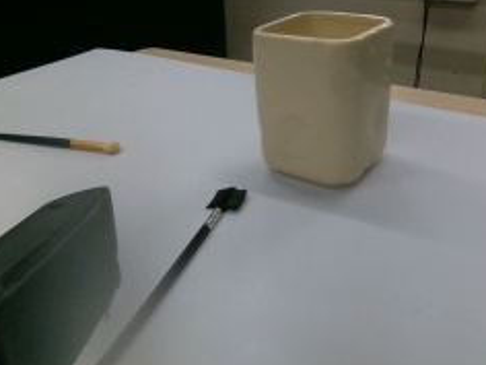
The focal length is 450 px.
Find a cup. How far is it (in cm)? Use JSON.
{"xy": [320, 50], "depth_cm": 27.8}
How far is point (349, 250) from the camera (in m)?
0.272
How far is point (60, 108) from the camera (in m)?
0.500
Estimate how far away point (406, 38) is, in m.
1.538
